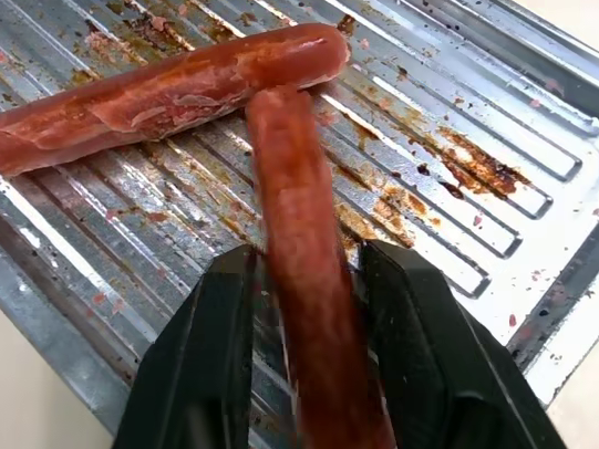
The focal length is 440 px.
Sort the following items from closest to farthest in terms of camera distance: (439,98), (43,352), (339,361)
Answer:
(339,361)
(43,352)
(439,98)

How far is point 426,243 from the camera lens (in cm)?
11.6

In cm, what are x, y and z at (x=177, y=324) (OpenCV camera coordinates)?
(-2.0, 1.6, 7.0)

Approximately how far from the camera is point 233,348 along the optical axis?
0.212ft

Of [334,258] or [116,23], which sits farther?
[116,23]

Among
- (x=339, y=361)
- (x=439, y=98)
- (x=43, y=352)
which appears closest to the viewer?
(x=339, y=361)

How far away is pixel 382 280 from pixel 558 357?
0.050 meters

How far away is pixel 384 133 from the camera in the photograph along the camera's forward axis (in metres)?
0.127

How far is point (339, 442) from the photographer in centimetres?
8.3

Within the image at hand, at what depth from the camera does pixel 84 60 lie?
0.136 metres

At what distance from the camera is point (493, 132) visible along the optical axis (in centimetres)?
12.5

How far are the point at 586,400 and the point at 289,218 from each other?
79 millimetres

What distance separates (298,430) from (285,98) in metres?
0.079

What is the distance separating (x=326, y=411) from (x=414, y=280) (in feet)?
0.102

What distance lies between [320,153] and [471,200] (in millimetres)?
45

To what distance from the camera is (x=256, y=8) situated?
14.1 centimetres

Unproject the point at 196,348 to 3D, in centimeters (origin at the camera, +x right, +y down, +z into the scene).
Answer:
(-1.5, 1.8, 6.4)

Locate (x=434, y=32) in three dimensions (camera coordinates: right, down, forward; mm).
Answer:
(42, -60, 136)

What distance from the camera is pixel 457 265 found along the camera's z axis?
114 millimetres

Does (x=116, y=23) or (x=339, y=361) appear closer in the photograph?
(x=339, y=361)

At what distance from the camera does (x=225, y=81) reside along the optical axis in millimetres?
113

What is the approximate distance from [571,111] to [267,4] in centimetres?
9.9
